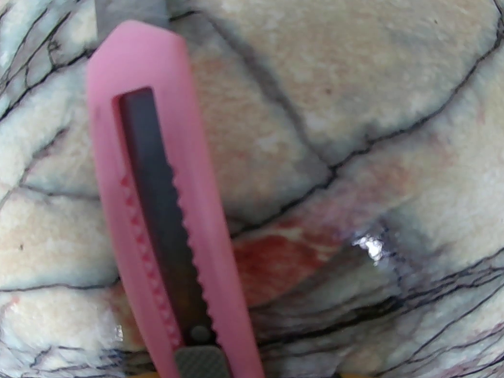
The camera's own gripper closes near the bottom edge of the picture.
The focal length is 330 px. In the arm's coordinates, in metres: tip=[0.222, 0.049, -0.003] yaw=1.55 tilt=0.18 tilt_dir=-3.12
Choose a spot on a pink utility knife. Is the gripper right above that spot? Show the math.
Pink utility knife: pixel (158, 187)
Going straight down, the gripper lands at: (260, 363)
Error right in the picture ≈ -0.021 m
Error up in the picture ≈ 0.058 m
Picture right, in the arm's axes = (cos(yaw), sin(yaw)) = (cos(1.55), sin(1.55)) = (0.021, 1.000)
Picture up, in the arm's axes = (-sin(yaw), cos(yaw)) = (-1.000, 0.021)
Move = error right × picture right + error up × picture up = -0.021 × (0.021, 1.000) + 0.058 × (-1.000, 0.021) = (-0.058, -0.020) m
Target = tip + move = (0.222, 0.049) + (-0.058, -0.020) = (0.164, 0.029) m
Distance to move = √((-0.058)² + (-0.020)²) = 0.061 m
Lined up (within 0.02 m)? 0.061 ≥ 0.02, so no
